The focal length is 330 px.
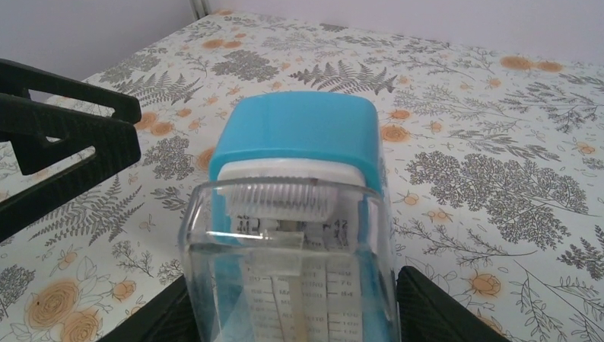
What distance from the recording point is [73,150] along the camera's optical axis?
19.8 cm

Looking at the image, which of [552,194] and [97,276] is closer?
[97,276]

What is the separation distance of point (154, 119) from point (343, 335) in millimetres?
437

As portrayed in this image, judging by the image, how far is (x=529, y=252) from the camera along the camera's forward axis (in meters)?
0.259

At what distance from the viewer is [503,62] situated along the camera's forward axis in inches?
18.38

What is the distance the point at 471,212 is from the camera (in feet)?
0.955

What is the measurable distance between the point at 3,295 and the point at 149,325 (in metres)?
0.316

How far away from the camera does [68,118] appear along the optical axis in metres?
0.111

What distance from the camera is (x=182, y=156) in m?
0.381

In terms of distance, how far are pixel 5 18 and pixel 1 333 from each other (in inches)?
18.46

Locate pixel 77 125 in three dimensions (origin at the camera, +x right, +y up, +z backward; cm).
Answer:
(-7.9, 1.6, -11.3)

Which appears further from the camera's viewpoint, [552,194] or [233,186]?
[552,194]

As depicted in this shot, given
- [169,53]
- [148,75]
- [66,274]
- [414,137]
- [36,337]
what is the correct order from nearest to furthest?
[36,337] → [66,274] → [414,137] → [148,75] → [169,53]

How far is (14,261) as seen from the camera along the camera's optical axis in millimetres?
295

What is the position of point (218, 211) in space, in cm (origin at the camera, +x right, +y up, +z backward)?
(-1.7, -0.8, -6.8)

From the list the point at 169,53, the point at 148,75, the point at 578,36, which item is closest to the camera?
the point at 578,36

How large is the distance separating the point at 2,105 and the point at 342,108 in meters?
0.106

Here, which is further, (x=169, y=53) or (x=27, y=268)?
(x=169, y=53)

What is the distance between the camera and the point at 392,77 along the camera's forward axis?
465 millimetres

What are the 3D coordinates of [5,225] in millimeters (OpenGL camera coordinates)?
(-100, -18, -107)

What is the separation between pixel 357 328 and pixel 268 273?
0.082 feet

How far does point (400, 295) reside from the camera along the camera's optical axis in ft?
0.263

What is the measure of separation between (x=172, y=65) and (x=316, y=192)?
1.874ft
